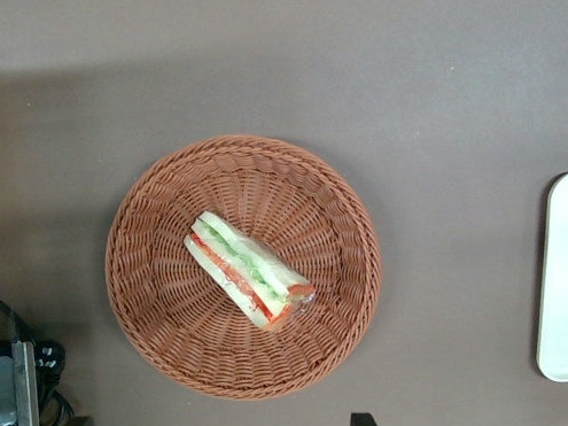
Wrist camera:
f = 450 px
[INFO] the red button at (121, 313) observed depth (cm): red button not visible
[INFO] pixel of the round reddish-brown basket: (145, 272)
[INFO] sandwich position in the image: (249, 270)
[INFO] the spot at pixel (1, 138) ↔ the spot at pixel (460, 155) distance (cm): 51.6
